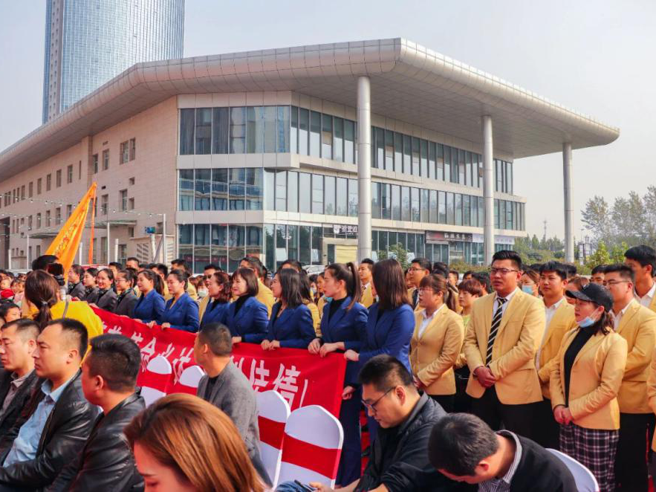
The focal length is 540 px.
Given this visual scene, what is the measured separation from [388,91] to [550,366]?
78.9ft

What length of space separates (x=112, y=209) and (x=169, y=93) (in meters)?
8.38

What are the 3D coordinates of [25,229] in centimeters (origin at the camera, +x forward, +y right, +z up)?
(4324, -2427, 134)

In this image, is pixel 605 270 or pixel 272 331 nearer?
pixel 605 270

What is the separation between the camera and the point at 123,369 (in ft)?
9.18

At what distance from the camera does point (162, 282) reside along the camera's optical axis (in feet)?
28.0

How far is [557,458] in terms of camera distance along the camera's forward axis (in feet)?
7.14

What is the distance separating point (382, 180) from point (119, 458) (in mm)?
29551

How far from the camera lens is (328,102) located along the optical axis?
2848 centimetres

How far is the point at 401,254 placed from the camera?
2994 centimetres

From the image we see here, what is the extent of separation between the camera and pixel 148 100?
28.2m

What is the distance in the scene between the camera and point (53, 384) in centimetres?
338

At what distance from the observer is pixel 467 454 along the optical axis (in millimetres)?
1963

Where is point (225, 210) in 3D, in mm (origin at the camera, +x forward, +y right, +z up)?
(27097, -5146, 1772)

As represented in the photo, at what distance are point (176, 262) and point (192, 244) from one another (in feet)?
56.8

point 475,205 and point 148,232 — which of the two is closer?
point 148,232

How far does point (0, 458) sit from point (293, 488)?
225 centimetres

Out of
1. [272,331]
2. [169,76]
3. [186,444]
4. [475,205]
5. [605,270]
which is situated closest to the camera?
[186,444]

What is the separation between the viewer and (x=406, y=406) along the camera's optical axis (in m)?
2.60

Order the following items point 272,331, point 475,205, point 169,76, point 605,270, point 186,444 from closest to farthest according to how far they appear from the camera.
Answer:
point 186,444 < point 605,270 < point 272,331 < point 169,76 < point 475,205

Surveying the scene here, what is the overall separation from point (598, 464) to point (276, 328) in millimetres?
2955

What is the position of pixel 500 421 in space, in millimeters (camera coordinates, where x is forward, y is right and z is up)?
(4563, 1453, -1474)

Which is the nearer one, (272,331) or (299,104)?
(272,331)
